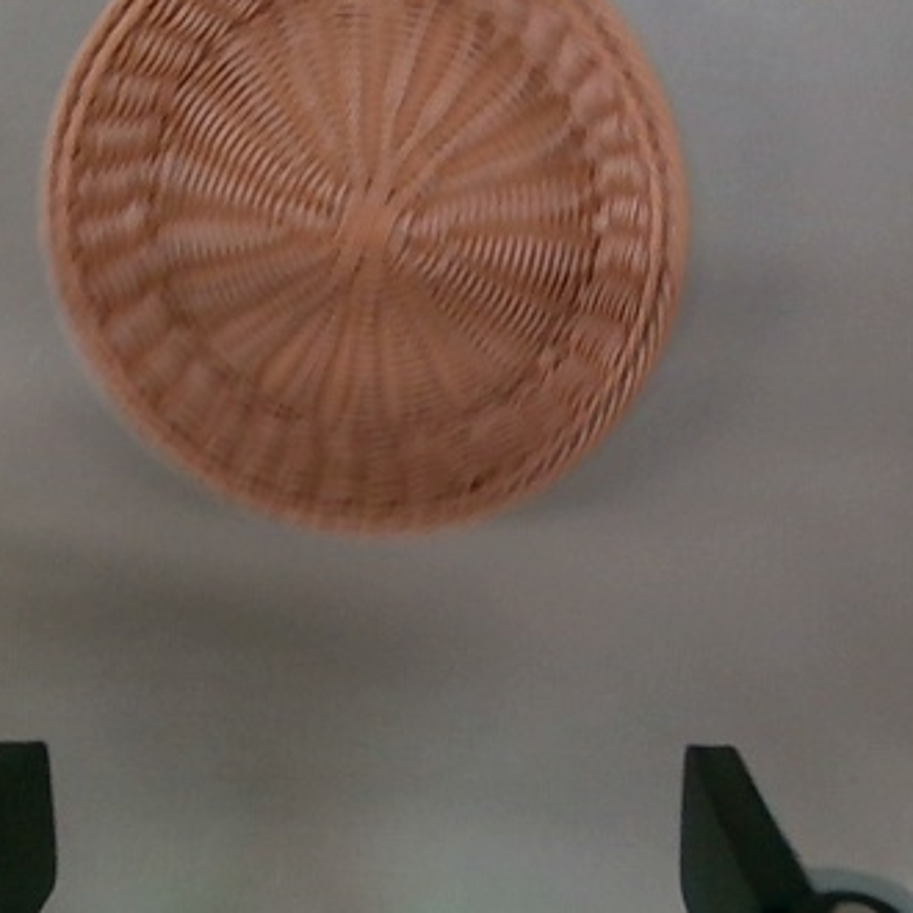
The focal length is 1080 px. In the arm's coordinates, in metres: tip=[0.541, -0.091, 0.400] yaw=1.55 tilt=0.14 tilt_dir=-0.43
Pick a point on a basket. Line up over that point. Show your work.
Basket: at (366, 211)
Spot straight below the gripper: (469, 295)
Offset right in the image ≈ -0.051 m
Offset up in the image ≈ 0.041 m
Image right, in the arm's axes = (cos(yaw), sin(yaw)) = (cos(1.55), sin(1.55)) = (0.021, 1.000)
Image up, in the arm's axes = (-sin(yaw), cos(yaw)) = (-1.000, 0.021)
Move = offset right × image right + offset up × image up = -0.051 × (0.021, 1.000) + 0.041 × (-1.000, 0.021) = (-0.042, -0.050) m
Goal = tip + move = (0.541, -0.091) + (-0.042, -0.050) = (0.499, -0.141) m
Length of the move = √((-0.042)² + (-0.050)²) = 0.065 m
Lined up to begin with (within 0.02 m)? 0.065 ≥ 0.02, so no
